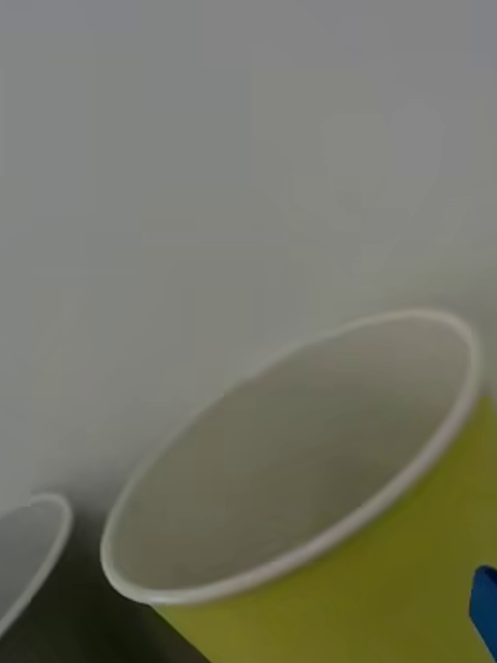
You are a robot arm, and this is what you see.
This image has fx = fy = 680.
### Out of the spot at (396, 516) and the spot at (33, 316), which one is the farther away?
the spot at (33, 316)

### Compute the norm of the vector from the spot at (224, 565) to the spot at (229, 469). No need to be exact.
~6 centimetres

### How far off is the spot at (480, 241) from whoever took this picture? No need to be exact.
~38 centimetres

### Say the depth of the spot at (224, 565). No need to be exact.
~40 centimetres

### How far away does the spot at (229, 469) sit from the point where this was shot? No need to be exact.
~41 centimetres

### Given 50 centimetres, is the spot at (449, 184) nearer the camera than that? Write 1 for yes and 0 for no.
1

